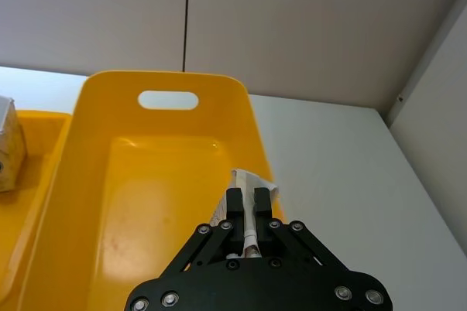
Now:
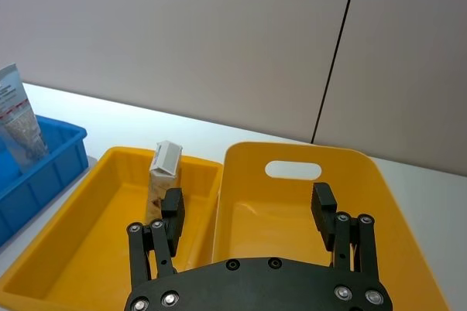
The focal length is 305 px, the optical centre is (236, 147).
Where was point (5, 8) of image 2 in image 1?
out of view
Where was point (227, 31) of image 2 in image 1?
out of view
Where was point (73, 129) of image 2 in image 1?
out of view
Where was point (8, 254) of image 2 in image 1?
out of view
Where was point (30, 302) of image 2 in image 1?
out of view
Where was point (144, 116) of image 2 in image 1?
out of view
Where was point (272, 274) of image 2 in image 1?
on the gripper
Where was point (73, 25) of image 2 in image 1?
out of view
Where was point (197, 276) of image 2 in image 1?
on the gripper
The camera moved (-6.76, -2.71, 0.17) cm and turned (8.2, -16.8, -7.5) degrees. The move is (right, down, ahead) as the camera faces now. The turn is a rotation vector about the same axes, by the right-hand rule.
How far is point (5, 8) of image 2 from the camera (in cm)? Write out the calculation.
Same point in image 1: out of view, so can't triangulate
Estimated depth ≈ 59.5 cm
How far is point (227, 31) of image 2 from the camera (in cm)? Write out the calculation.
Same point in image 1: out of view, so can't triangulate
Estimated depth ≈ 48.6 cm
